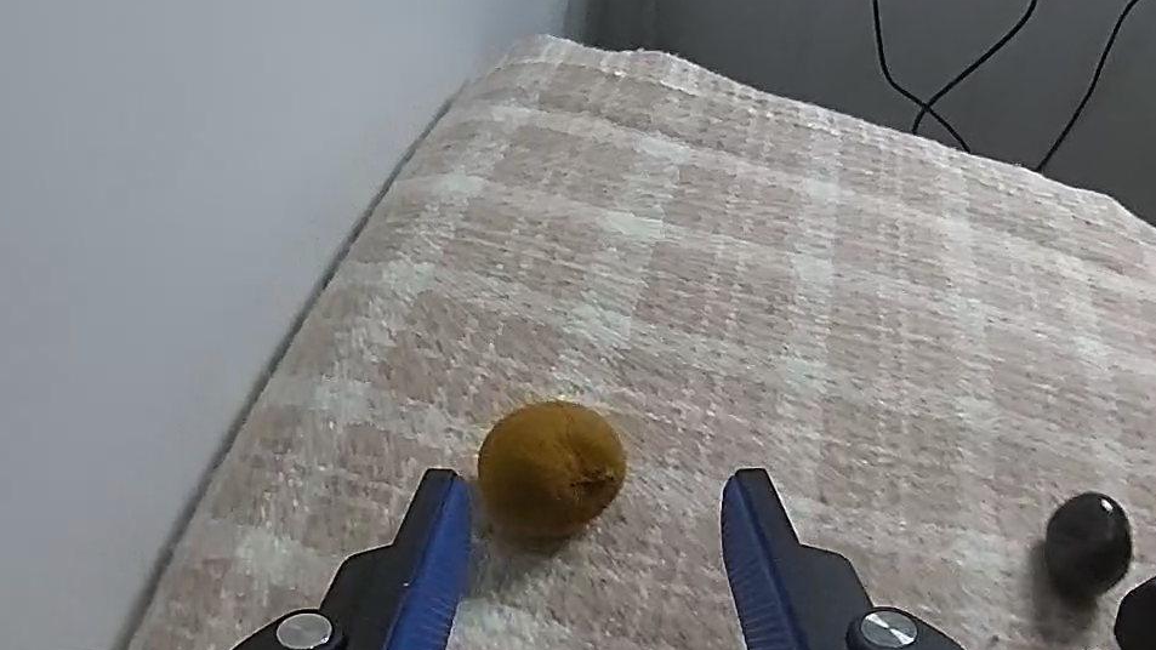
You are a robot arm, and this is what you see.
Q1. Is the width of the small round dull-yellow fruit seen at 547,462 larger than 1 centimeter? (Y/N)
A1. Y

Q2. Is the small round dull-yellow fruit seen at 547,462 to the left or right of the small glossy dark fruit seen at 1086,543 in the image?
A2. left

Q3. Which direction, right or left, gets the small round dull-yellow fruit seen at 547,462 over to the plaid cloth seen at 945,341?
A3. right

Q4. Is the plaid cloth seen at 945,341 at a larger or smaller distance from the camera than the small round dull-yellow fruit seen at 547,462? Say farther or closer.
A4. farther

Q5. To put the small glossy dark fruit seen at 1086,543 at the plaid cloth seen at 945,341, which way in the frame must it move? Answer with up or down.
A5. up

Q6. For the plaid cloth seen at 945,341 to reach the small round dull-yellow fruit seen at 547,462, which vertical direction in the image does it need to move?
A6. down

